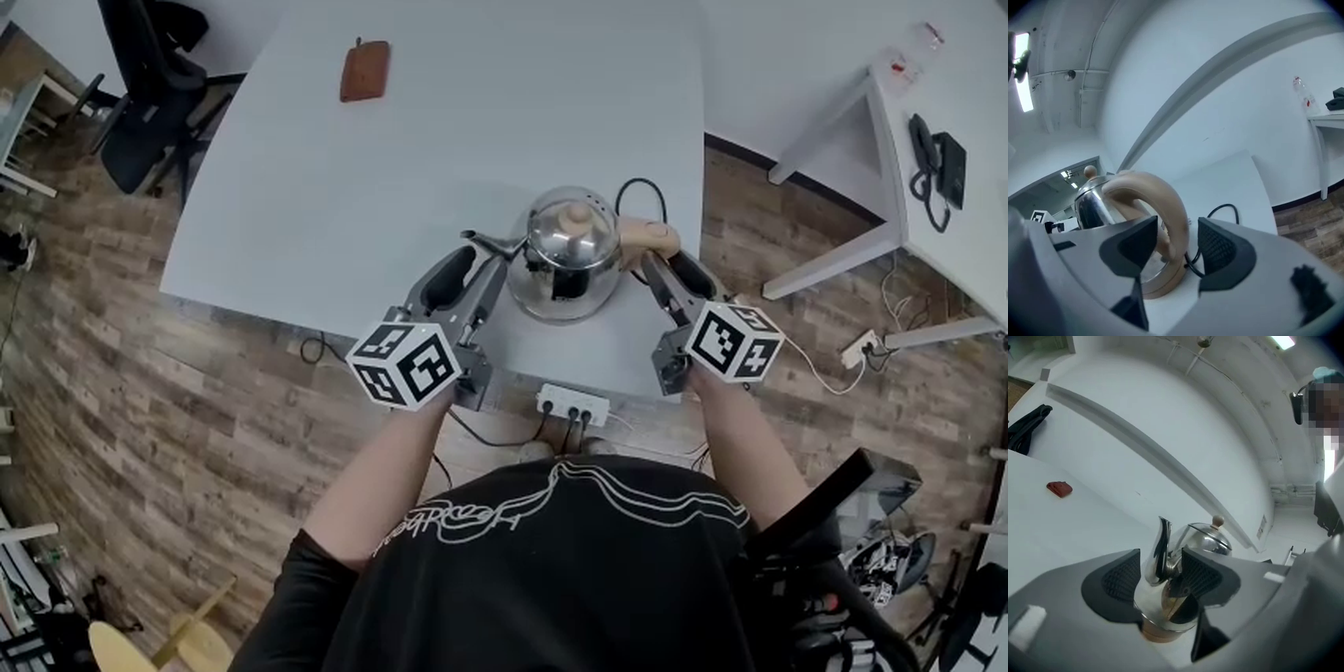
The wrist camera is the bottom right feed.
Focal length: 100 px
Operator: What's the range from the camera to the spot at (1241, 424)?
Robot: 140 cm
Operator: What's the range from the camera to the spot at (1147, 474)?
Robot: 97 cm
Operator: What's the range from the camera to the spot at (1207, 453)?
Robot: 110 cm
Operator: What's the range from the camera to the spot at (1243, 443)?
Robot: 148 cm
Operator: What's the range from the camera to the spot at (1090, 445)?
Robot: 68 cm
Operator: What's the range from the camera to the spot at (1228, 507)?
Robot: 132 cm
